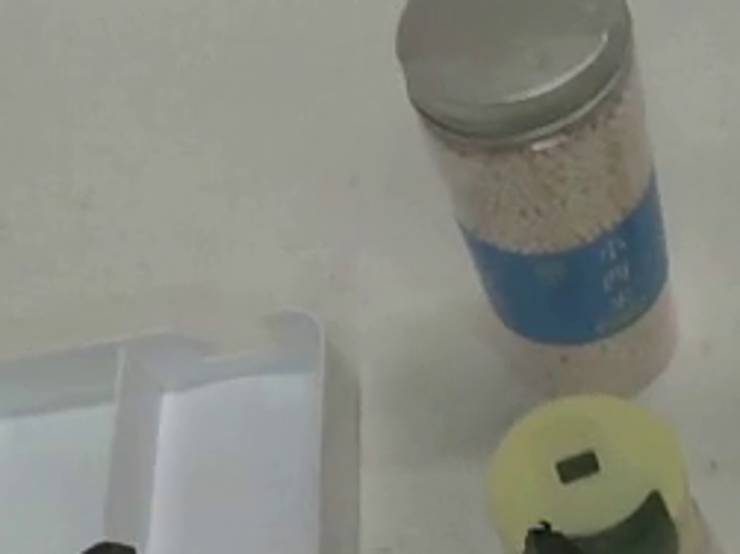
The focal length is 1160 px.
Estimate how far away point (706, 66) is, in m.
0.45
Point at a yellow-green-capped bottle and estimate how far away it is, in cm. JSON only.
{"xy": [599, 490], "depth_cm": 26.4}
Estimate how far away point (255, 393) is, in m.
0.44
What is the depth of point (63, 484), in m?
0.44
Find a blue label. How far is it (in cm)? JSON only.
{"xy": [573, 281], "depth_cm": 33.1}
